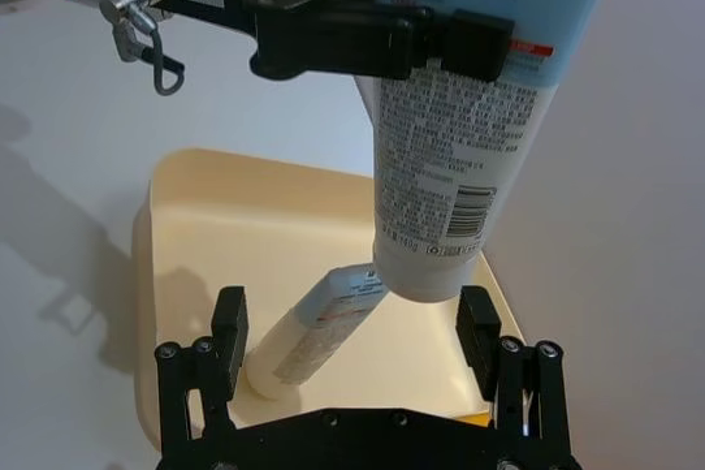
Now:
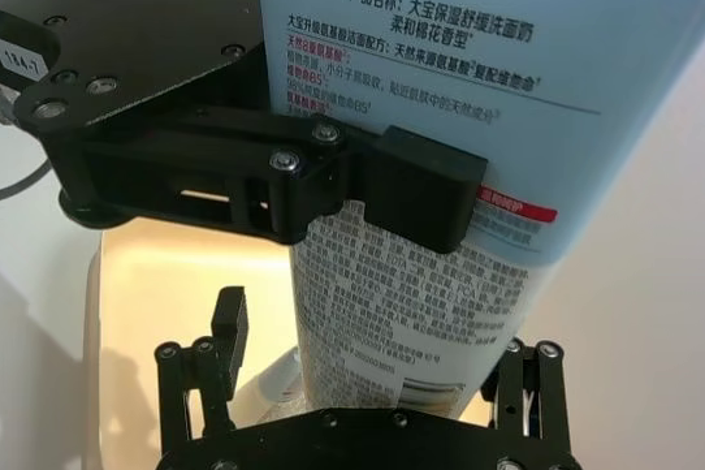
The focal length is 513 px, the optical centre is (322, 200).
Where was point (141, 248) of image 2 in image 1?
[182, 211]
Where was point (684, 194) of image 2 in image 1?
[675, 154]
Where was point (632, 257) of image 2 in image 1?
[628, 213]
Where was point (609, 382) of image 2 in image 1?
[607, 326]
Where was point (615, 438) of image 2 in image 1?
[613, 376]
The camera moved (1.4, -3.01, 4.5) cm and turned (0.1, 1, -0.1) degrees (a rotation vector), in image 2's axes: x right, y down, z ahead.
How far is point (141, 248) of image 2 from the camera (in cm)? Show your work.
Match in image 1: (182, 211)
Lens distortion: small
Corrected for the turn = (182, 211) rotated by (-0.1, -1, 0.1) degrees = (172, 212)
Disparity in y = 212 - 248 = -36 px
Pixels from centre = 212 - 200 = 12 px
Depth = (focal length * move down - pixels from centre * move ahead) / disparity = (513 * (-3.01) - 12 * 4.5) / (-36) = (-1544.13 - 54) / (-36) = -1598.13 / (-36) = 44.4 cm
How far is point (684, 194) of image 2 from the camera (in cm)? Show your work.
Match in image 1: (675, 154)
Lens distortion: small
Corrected for the turn = (675, 154) rotated by (-0.1, -1, 0.1) degrees = (662, 156)
Disparity in y = 156 - 194 = -38 px
Pixels from centre = 156 - 200 = -44 px
Depth = (focal length * move down - pixels from centre * move ahead) / disparity = (513 * (-3.01) - (-44) * 4.5) / (-38) = (-1544.13 - (-198)) / (-38) = -1346.13 / (-38) = 35.4 cm
